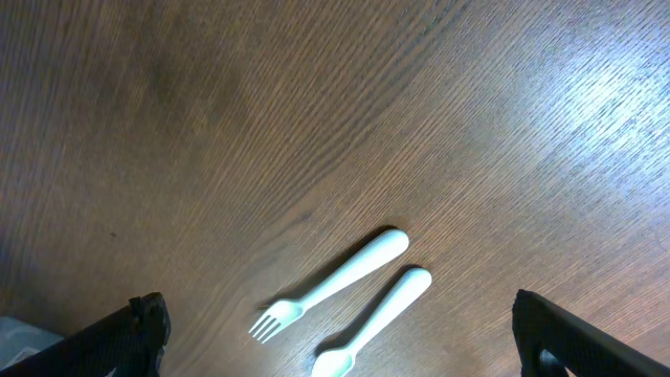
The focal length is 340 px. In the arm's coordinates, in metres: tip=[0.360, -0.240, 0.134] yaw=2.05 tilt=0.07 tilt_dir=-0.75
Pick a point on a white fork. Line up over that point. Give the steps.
White fork: at (387, 246)
Where the gripper would land: (346, 146)
Gap right in the image ≈ 0.032 m
Gap up in the image ≈ -0.073 m
Image right, in the arm's axes = (cos(yaw), sin(yaw)) = (cos(2.05), sin(2.05)) = (-0.461, 0.887)
Image up, in the arm's axes = (-sin(yaw), cos(yaw)) = (-0.887, -0.461)
Move = gap right × image right + gap up × image up = 0.032 × (-0.461, 0.887) + (-0.073) × (-0.887, -0.461) = (0.050, 0.062) m
Target = tip + move = (0.360, -0.240) + (0.050, 0.062) = (0.410, -0.178) m
Length of the move = √(0.050² + 0.062²) = 0.080 m
Lined up before the move (within 0.02 m)? 0.080 ≥ 0.02, so no
